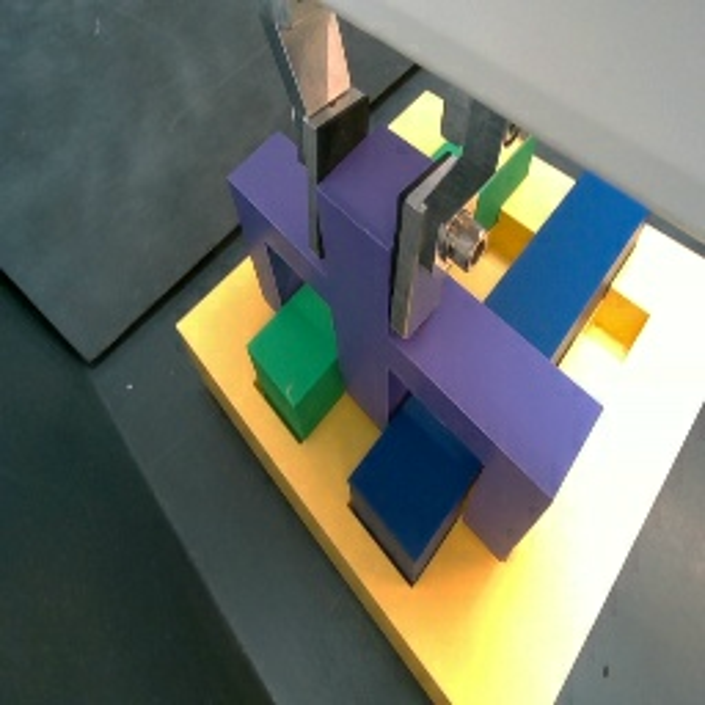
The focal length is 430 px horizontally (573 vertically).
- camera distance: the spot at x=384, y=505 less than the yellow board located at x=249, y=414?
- yes
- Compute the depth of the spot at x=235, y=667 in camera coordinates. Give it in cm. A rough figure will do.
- around 21 cm
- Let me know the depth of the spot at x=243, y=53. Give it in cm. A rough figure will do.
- around 35 cm
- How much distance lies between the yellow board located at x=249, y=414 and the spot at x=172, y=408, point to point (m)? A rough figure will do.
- around 0.10 m
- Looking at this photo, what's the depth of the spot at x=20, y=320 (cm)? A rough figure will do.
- around 27 cm
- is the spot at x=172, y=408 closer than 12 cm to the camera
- no
